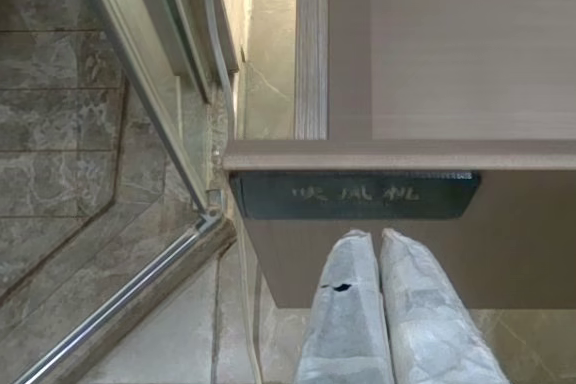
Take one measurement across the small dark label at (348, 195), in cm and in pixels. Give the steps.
Physical span ≈ 9.4 cm
Edges: (236, 195), (474, 195)
Apparent span = 474 − 236 = 238 px
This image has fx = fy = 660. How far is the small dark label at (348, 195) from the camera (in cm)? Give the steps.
Depth = focal length × physical span ÷ apparent span = 660 × 9.4 ÷ 238 = 26.1 cm
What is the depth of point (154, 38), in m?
0.567
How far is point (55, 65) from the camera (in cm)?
73.5
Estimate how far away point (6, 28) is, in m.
0.749
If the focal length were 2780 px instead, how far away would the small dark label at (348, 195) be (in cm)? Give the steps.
Depth = focal length × physical span ÷ apparent span = 2780 × 9.4 ÷ 238 = 109.8 cm
